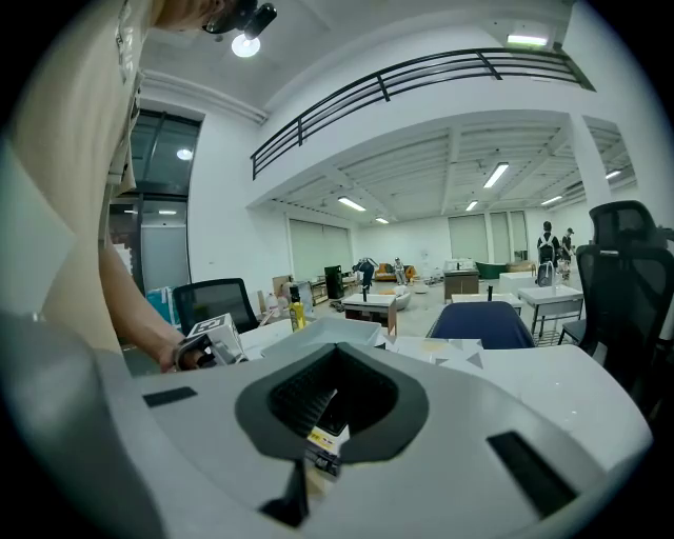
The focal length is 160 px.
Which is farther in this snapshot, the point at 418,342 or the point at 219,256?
the point at 219,256

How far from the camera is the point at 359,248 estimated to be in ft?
22.596

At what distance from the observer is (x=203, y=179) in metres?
2.298

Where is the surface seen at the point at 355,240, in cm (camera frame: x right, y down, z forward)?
(76.5, -112.1, 673.2)

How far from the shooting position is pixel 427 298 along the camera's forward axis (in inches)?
155.10

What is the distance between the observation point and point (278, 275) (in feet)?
12.478

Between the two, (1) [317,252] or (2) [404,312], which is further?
(1) [317,252]

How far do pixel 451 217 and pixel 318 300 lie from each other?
5.729 m

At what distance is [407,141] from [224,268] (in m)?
3.790

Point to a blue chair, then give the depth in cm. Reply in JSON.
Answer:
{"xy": [478, 321], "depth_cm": 45.6}

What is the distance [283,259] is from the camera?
13.002 feet

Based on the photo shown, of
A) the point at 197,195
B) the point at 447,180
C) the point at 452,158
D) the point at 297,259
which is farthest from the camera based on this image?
the point at 297,259

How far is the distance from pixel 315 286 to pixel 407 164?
3.785 metres

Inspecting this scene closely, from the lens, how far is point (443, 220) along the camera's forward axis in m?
5.319

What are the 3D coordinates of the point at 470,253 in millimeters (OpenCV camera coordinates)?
(4952, -504, 4929)

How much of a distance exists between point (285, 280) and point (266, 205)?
1.923 metres

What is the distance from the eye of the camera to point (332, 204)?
4.464 metres

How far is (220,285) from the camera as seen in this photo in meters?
0.985
